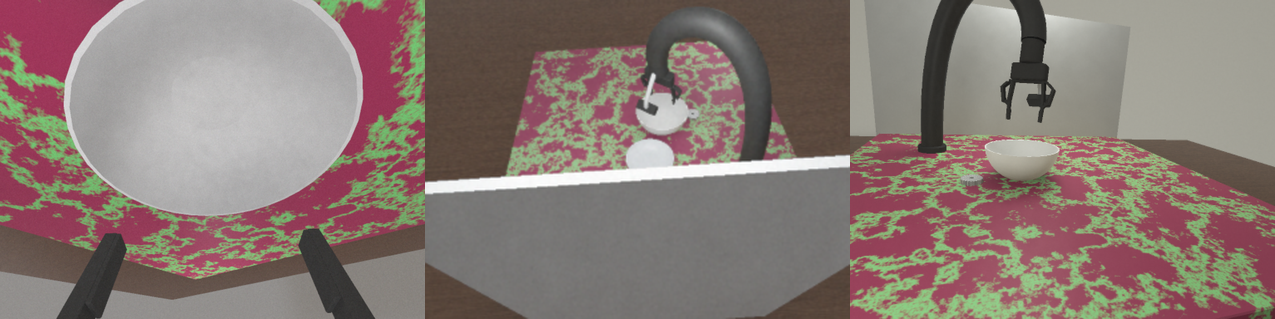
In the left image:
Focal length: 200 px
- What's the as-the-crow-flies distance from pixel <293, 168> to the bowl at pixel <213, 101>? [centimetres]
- Around 10.5cm.
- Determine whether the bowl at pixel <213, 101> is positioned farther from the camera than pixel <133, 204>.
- No.
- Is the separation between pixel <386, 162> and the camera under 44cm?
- Yes.
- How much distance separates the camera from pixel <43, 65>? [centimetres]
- Around 17.9cm.
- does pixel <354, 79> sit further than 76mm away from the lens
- Yes.
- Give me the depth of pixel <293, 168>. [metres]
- Around 0.203m.
